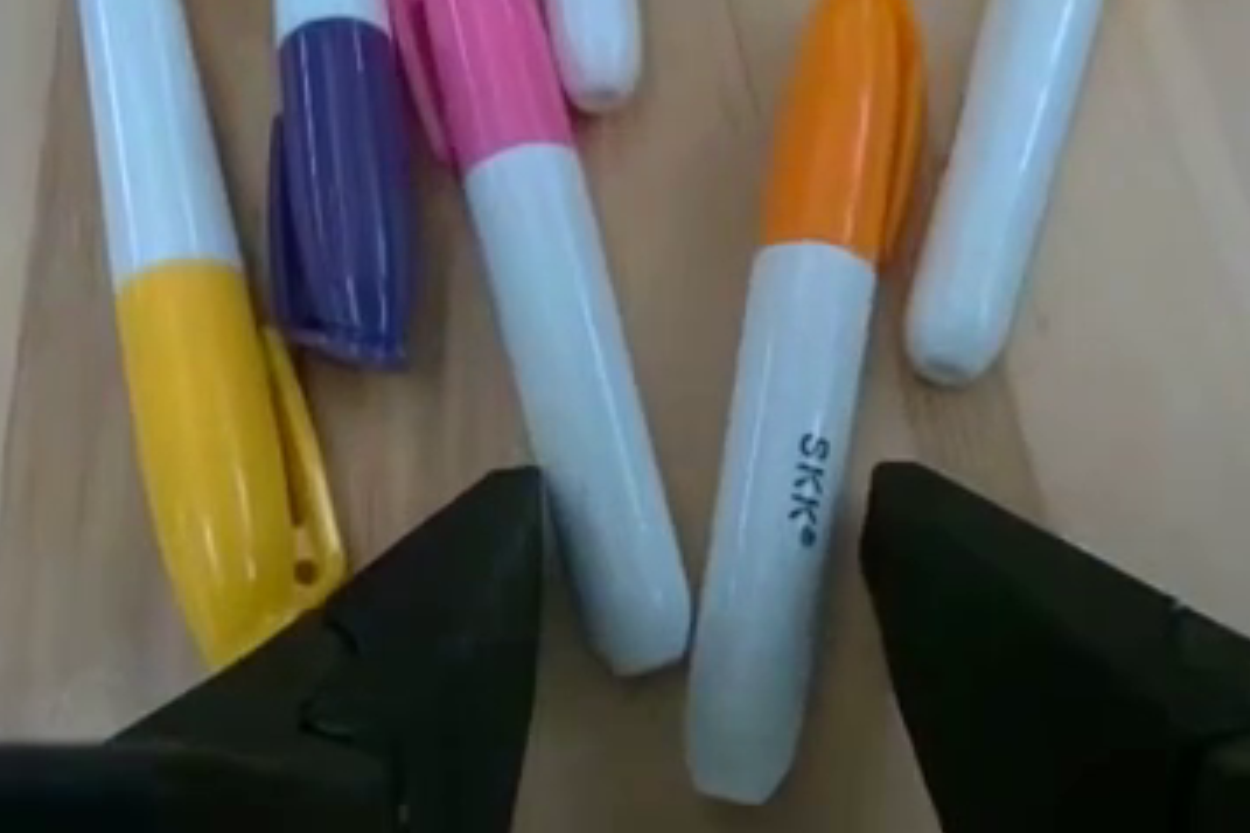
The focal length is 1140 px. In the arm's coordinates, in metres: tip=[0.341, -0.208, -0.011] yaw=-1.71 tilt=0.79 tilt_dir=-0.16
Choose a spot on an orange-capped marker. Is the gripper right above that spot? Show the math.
Orange-capped marker: pixel (789, 386)
Going straight down, the gripper lands at: (717, 523)
Offset right in the image ≈ 0.007 m
Offset up in the image ≈ 0.011 m
Image right, in the arm's axes = (cos(yaw), sin(yaw)) = (cos(-1.71), sin(-1.71)) = (-0.139, -0.990)
Image up, in the arm's axes = (-sin(yaw), cos(yaw)) = (0.990, -0.139)
Move = offset right · image right + offset up · image up = 0.007 · (-0.139, -0.990) + 0.011 · (0.990, -0.139) = (0.010, -0.008) m
Target = tip + move = (0.341, -0.208) + (0.010, -0.008) = (0.351, -0.216) m
Length of the move = √(0.010² + (-0.008)²) = 0.013 m
Lined up (within 0.02 m)? 0.013 < 0.02, so yes
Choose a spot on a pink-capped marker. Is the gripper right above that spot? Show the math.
Pink-capped marker: pixel (533, 285)
Going straight down, the gripper lands at: (717, 523)
Offset right in the image ≈ -0.018 m
Offset up in the image ≈ 0.021 m
Image right, in the arm's axes = (cos(yaw), sin(yaw)) = (cos(-1.71), sin(-1.71)) = (-0.139, -0.990)
Image up, in the arm's axes = (-sin(yaw), cos(yaw)) = (0.990, -0.139)
Move = offset right · image right + offset up · image up = -0.018 · (-0.139, -0.990) + 0.021 · (0.990, -0.139) = (0.023, 0.015) m
Target = tip + move = (0.341, -0.208) + (0.023, 0.015) = (0.364, -0.193) m
Length of the move = √(0.023² + 0.015²) = 0.027 m
Lined up (within 0.02 m)? 0.027 ≥ 0.02, so no
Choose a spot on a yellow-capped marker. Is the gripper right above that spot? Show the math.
Yellow-capped marker: pixel (197, 351)
Going straight down, the gripper lands at: (717, 523)
Offset right in the image ≈ -0.048 m
Offset up in the image ≈ 0.013 m
Image right, in the arm's axes = (cos(yaw), sin(yaw)) = (cos(-1.71), sin(-1.71)) = (-0.139, -0.990)
Image up, in the arm's axes = (-sin(yaw), cos(yaw)) = (0.990, -0.139)
Move = offset right · image right + offset up · image up = -0.048 · (-0.139, -0.990) + 0.013 · (0.990, -0.139) = (0.020, 0.046) m
Target = tip + move = (0.341, -0.208) + (0.020, 0.046) = (0.361, -0.162) m
Length of the move = √(0.020² + 0.046²) = 0.050 m
Lined up (within 0.02 m)? 0.050 ≥ 0.02, so no
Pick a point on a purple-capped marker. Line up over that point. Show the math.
Purple-capped marker: pixel (327, 141)
Going straight down, the gripper lands at: (717, 523)
Offset right in the image ≈ -0.038 m
Offset up in the image ≈ 0.035 m
Image right, in the arm's axes = (cos(yaw), sin(yaw)) = (cos(-1.71), sin(-1.71)) = (-0.139, -0.990)
Image up, in the arm's axes = (-sin(yaw), cos(yaw)) = (0.990, -0.139)
Move = offset right · image right + offset up · image up = -0.038 · (-0.139, -0.990) + 0.035 · (0.990, -0.139) = (0.040, 0.033) m
Target = tip + move = (0.341, -0.208) + (0.040, 0.033) = (0.381, -0.175) m
Length of the move = √(0.040² + 0.033²) = 0.052 m
Lined up to begin with (within 0.02 m)? 0.052 ≥ 0.02, so no
